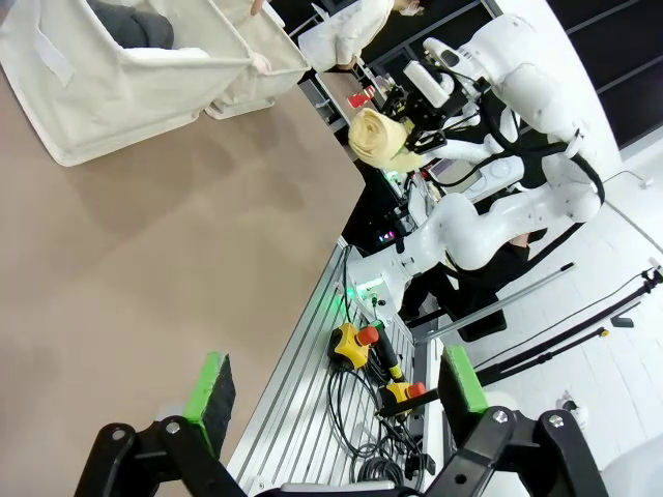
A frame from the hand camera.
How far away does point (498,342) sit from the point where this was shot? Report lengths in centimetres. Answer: roughly 264 cm
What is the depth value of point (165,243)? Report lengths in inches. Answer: roughly 15 in
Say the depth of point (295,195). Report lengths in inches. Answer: roughly 27 in
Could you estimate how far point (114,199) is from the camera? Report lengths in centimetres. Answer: roughly 34 cm
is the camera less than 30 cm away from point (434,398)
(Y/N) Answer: N
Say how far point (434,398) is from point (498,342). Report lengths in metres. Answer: roughly 2.24 m
